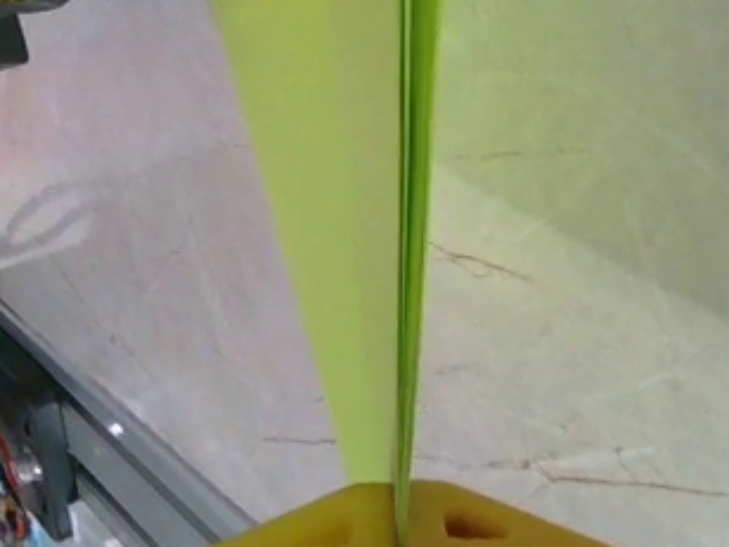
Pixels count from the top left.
Which one is less deep in the scene, the spot at (50,491) or the spot at (308,453)? Answer in JSON.
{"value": "spot at (308,453)"}
Judging from the image, how far is the spot at (50,491) from the spot at (308,112) in centimetres? Answer in JSON.
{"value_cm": 23.1}
The spot at (308,112): how much farther than the spot at (547,264) in centimetres? Answer in JSON.
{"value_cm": 3.0}
Is it the spot at (564,150) or the spot at (450,526) that's farther from the camera? Answer in JSON.
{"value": "spot at (564,150)"}
